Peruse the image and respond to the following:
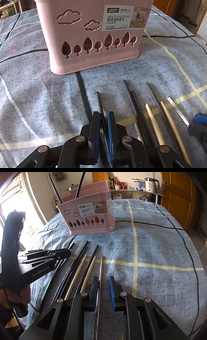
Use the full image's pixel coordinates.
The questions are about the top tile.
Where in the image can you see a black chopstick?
[99, 101]

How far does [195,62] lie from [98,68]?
203mm

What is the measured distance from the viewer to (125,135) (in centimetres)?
8.1

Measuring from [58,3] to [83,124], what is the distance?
12.4 centimetres

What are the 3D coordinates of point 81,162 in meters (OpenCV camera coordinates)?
(-0.014, 0.050, 0.065)

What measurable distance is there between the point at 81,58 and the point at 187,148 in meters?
0.181

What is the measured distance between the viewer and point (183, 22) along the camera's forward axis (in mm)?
2442

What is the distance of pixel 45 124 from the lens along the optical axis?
0.377ft

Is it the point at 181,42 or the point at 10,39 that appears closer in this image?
the point at 10,39

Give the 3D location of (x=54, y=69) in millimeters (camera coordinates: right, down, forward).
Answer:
(-68, -21, 160)

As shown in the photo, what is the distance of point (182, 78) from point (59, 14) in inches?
7.74

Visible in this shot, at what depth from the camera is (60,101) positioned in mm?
134

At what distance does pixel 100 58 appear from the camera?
171 mm

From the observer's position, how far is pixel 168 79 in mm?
167

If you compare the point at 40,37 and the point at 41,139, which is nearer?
the point at 41,139

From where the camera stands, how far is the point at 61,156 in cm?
5.9

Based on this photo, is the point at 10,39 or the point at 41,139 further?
the point at 10,39

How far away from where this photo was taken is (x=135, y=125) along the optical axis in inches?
4.87
